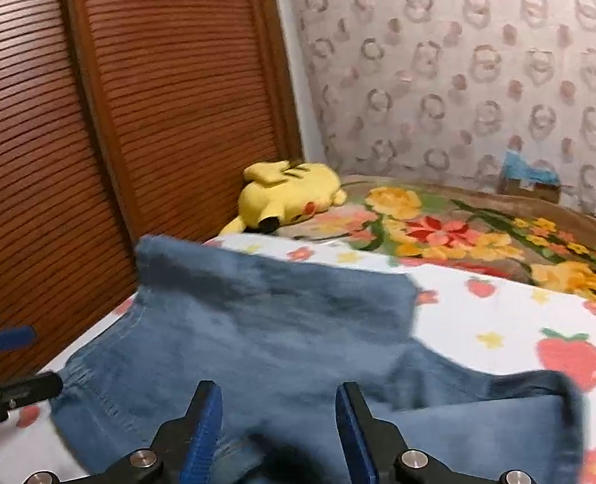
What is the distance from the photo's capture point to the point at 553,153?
1.602m

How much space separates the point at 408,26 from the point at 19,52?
1813mm

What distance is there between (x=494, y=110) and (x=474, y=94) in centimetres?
13.6

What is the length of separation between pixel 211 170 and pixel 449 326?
0.919m

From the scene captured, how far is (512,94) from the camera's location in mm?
1612

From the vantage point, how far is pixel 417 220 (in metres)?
1.235

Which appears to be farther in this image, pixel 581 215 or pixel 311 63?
pixel 311 63

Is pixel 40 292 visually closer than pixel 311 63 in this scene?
Yes

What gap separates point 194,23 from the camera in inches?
38.42

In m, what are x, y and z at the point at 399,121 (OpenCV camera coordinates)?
(0.583, -0.707, 2.032)

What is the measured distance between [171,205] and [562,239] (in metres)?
1.231

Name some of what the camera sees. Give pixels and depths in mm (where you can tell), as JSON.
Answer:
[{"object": "rumpled leg", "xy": [484, 427]}, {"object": "floral blanket", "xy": [484, 236], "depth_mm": 1094}]

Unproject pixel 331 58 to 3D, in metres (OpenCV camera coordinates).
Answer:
(0.209, -1.104, 2.048)

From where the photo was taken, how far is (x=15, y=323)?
2.174ft

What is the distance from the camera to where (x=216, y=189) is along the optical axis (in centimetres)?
116.0

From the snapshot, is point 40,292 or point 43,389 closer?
point 43,389

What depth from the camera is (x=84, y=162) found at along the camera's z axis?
0.786 meters

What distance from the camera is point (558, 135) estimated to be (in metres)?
1.550
